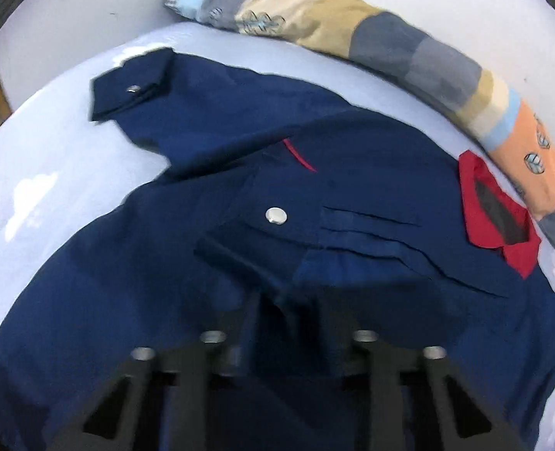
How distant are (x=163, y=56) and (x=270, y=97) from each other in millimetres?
203

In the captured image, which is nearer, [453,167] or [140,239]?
[140,239]

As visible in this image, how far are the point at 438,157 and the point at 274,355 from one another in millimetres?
260

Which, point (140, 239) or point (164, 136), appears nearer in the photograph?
point (140, 239)

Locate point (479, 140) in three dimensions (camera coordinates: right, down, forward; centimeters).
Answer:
(32.0, -13.7, 25.5)

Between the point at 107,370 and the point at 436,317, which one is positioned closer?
the point at 107,370

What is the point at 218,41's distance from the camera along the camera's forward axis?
35.1 centimetres

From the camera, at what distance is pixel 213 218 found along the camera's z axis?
15.1 centimetres

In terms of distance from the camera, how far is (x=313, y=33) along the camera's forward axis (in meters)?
0.320

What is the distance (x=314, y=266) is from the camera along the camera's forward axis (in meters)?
0.143

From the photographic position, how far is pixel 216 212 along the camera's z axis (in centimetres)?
15.2

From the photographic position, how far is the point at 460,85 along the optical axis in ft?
0.735

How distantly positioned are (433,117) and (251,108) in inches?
11.34

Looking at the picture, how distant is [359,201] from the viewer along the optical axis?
0.166m

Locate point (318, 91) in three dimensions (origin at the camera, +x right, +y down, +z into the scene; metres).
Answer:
(0.049, -0.164, 0.254)

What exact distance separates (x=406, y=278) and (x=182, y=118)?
24.1 cm

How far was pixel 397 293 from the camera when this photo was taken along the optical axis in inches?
5.42

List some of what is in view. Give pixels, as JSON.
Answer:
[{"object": "red collar", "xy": [499, 216]}]
